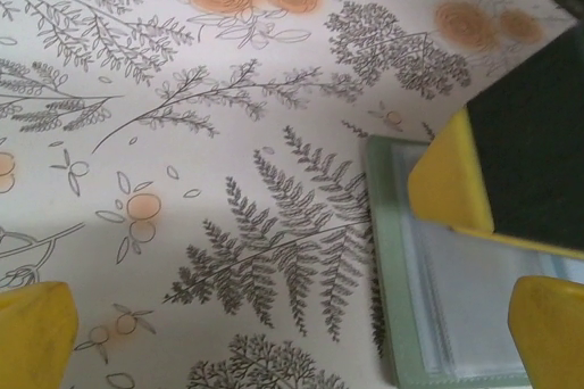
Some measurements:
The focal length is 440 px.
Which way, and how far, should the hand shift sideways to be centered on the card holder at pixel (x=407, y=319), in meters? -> Best guess: 0.045 m to the right.
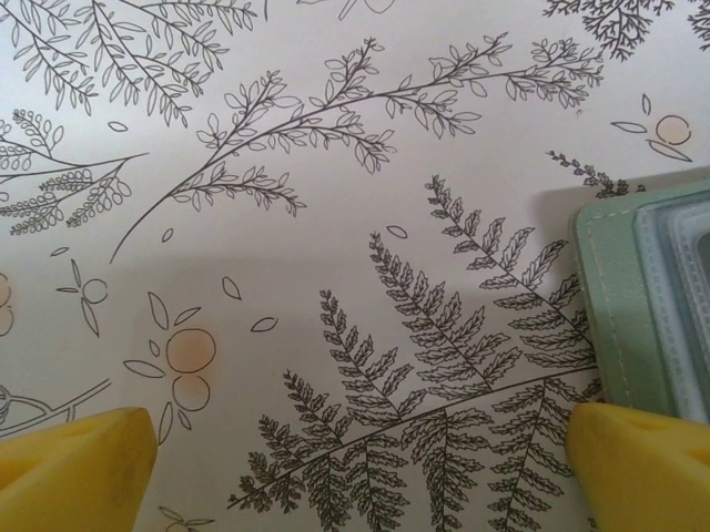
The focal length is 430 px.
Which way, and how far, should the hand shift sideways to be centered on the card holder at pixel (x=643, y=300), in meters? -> Best guess: 0.056 m to the right.
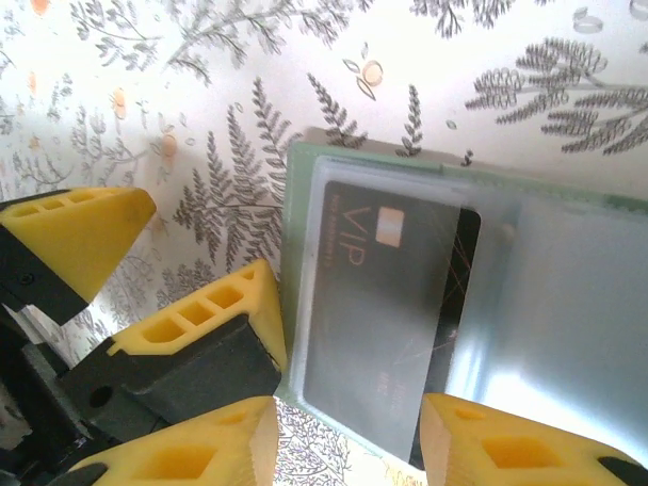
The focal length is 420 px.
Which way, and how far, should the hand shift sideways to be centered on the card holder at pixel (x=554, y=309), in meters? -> Best guess: 0.054 m to the right.
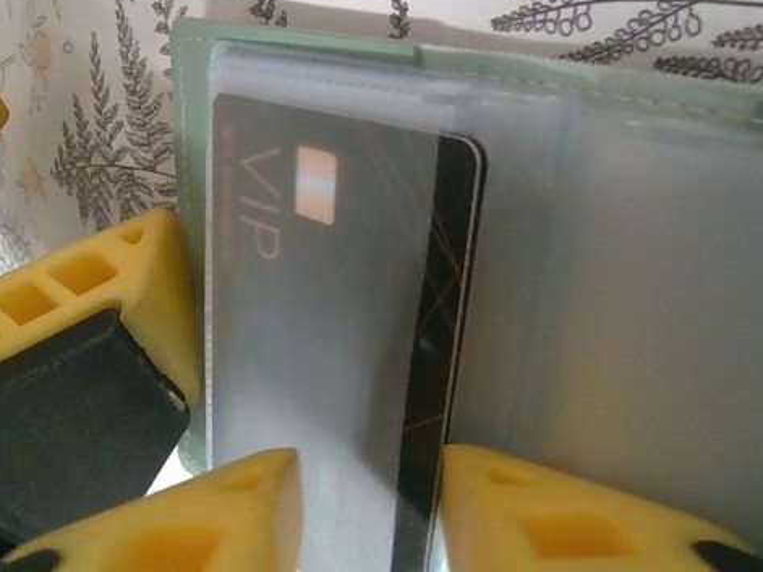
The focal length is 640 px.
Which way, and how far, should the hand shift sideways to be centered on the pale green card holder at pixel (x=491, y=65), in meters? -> Best guess: 0.015 m to the right.
